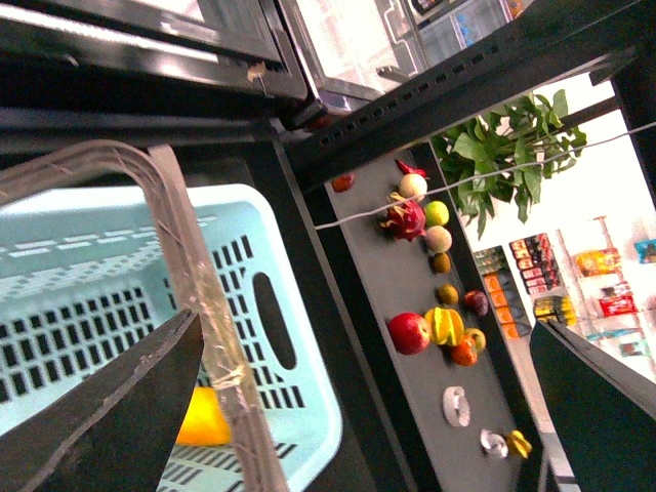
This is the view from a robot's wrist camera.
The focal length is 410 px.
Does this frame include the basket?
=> Yes.
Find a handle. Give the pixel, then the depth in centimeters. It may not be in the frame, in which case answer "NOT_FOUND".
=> (195, 298), 19 centimetres
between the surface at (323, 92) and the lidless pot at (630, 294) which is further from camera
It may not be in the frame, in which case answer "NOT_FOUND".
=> NOT_FOUND
